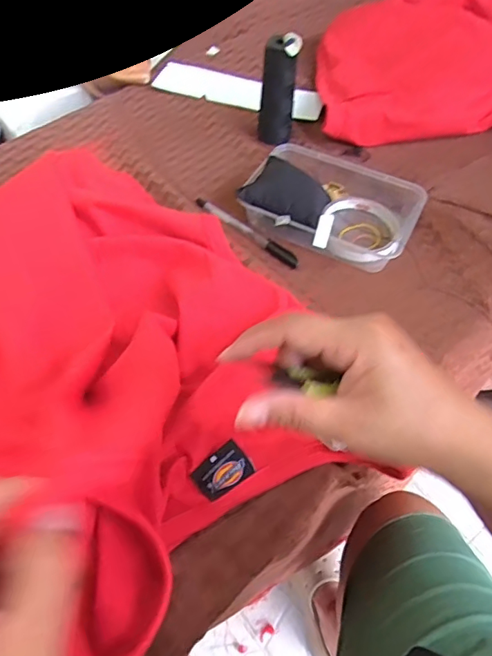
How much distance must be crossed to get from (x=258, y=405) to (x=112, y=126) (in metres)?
0.501

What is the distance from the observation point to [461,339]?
457 millimetres

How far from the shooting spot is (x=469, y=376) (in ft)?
1.732

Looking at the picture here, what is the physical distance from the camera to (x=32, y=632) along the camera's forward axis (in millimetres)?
180

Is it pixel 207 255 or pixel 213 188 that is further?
pixel 213 188

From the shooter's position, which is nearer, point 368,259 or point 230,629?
point 368,259

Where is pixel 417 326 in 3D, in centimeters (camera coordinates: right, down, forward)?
(16.1, -0.2, 46.0)

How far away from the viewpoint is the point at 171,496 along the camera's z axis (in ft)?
1.072

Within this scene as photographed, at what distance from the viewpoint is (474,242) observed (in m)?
0.526

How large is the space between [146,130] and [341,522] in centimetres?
60.1

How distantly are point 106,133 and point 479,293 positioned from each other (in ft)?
1.525

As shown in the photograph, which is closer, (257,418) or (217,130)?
(257,418)

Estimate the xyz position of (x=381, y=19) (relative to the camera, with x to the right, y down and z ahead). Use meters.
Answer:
(0.184, -0.420, 0.671)

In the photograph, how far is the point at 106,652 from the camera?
26.9cm

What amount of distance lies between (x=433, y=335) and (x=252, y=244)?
0.198 meters

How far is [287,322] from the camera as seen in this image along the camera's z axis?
0.255 m

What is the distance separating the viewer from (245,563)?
12.71 inches

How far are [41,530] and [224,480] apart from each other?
158 mm

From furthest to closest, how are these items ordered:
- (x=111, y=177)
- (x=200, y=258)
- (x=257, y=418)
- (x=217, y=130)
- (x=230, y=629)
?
(x=230, y=629) > (x=217, y=130) > (x=111, y=177) > (x=200, y=258) > (x=257, y=418)

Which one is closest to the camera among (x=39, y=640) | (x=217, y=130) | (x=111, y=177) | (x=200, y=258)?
(x=39, y=640)

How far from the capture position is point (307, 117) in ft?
2.131

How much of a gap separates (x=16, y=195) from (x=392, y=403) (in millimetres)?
418

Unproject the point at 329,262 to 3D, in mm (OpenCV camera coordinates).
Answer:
(84, -67, 499)
